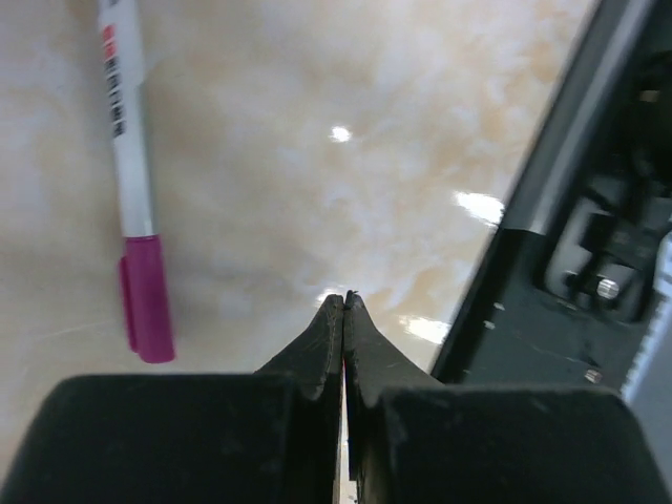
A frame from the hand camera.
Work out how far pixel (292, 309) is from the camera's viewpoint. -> 16.2 cm
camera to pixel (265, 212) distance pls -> 15.0 cm
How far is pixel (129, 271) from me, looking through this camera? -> 13.1 cm
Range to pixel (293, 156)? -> 15.0 cm
